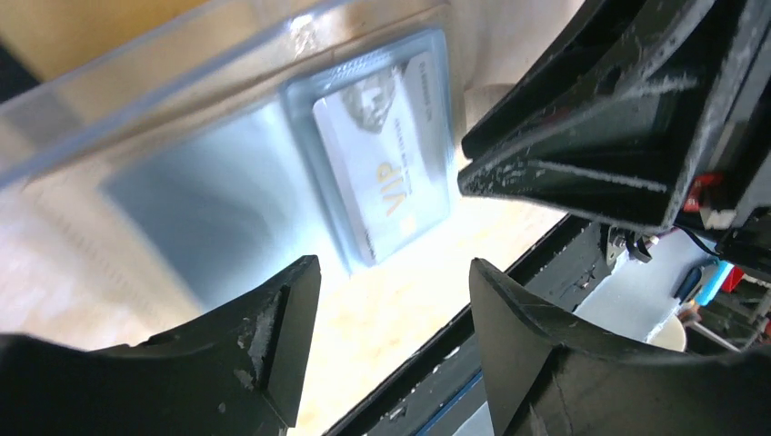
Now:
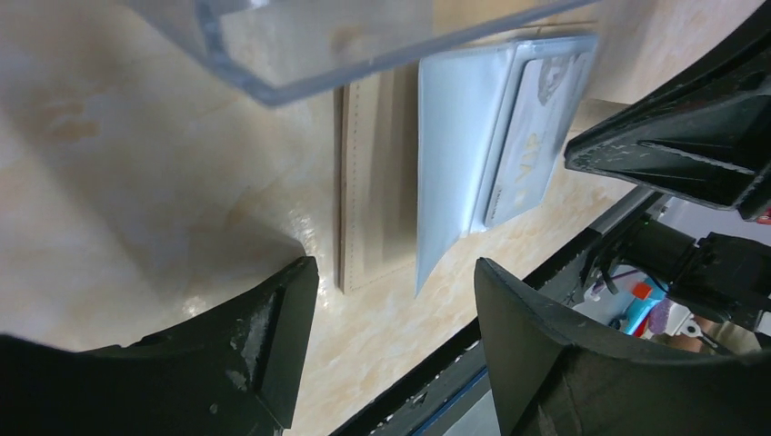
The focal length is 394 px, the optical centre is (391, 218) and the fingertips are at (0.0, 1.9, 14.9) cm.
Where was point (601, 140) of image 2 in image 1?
[482, 165]
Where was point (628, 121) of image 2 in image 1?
[503, 139]
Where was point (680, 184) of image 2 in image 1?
[595, 202]
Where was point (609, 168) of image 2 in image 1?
[509, 191]
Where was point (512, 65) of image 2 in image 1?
[291, 114]
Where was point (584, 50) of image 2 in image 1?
[415, 53]
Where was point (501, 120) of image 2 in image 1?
[321, 168]
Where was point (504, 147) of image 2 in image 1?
[341, 195]
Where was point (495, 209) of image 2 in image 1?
[371, 249]
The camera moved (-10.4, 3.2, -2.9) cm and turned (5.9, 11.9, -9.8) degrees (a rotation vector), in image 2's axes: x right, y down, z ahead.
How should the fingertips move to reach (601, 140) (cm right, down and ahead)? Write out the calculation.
Match in image 1: (482, 165)
Lens distortion: small
Corrected for the turn = (482, 165) rotated by (-5.9, -11.9, 9.8) degrees = (403, 216)
Disparity in x = 403 − 601 = -198 px
Pixels from centre = 403 − 391 = 12 px
Depth = (focal length × move right − pixels from centre × move ahead) / disparity = (394 × (-10.4) − 12 × (-2.9)) / (-198) = (-4097.6 − (-34.8)) / (-198) = -4062.8 / (-198) = 20.5 cm
Right of the camera = (x − centre x) × depth / focal length = (601 − 391) × 20.5 / 394 = 10.9 cm
Down from the camera = (y − centre y) × depth / focal length = (140 − 218) × 20.5 / 394 = -4.1 cm
From the fingertips = (right, down, depth) − fingertips = (10.9, -4.1, 20.5) − (0.0, 1.9, 14.9) = (10.9, -6.0, 5.6) cm
Between the fingers? no
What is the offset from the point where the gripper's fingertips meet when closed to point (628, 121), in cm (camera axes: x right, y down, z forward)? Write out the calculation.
Match in image 1: (503, 139)
Lens distortion: small
Corrected for the turn = (503, 139) rotated by (-5.9, -11.9, 9.8) degrees = (425, 195)
Disparity in x = 425 − 628 = -203 px
Pixels from centre = 425 − 391 = 34 px
Depth = (focal length × move right − pixels from centre × move ahead) / disparity = (394 × (-10.4) − 34 × (-2.9)) / (-203) = (-4097.6 − (-98.6)) / (-203) = -3999 / (-203) = 19.7 cm
Right of the camera ≈ 12.0 cm
Down from the camera ≈ -4.9 cm
From the fingertips = (right, down, depth) − fingertips = (12.0, -4.9, 19.7) − (0.0, 1.9, 14.9) = (12.0, -6.8, 4.8) cm
Between the fingers? no
